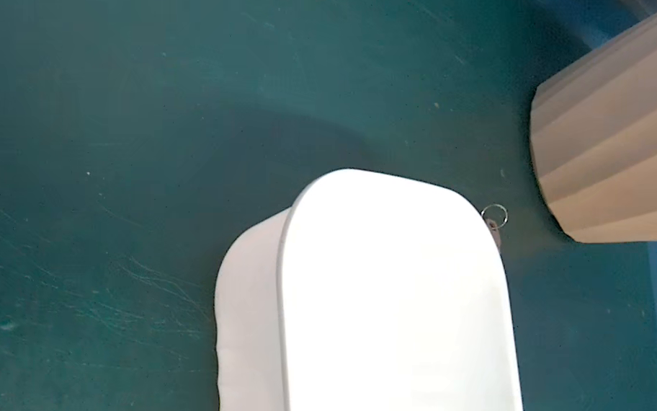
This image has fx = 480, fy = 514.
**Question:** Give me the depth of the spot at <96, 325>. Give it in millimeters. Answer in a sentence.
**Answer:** In camera coordinates, the spot at <96, 325> has a depth of 178 mm.

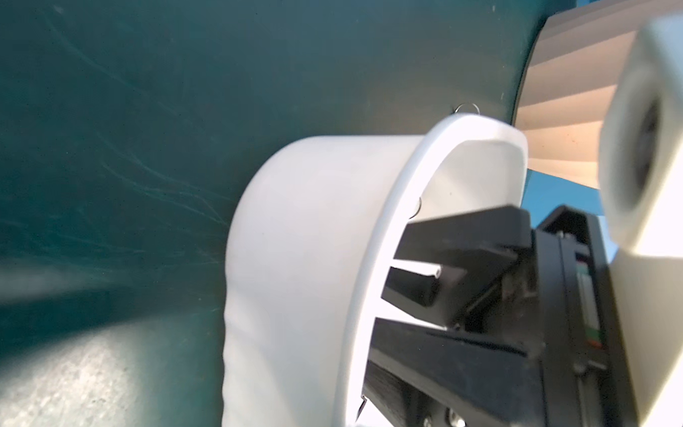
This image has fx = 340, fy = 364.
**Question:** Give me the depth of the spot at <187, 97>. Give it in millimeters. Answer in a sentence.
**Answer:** In camera coordinates, the spot at <187, 97> has a depth of 93 mm.

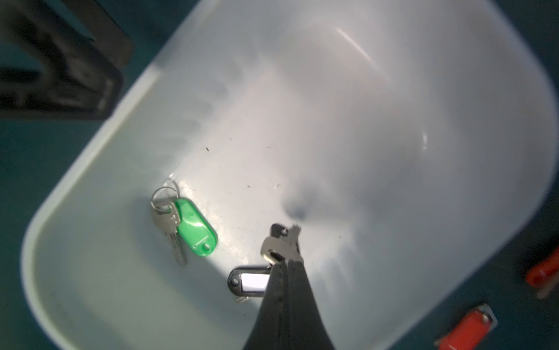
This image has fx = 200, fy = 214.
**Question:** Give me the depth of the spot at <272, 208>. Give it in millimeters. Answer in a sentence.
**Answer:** In camera coordinates, the spot at <272, 208> has a depth of 154 mm.

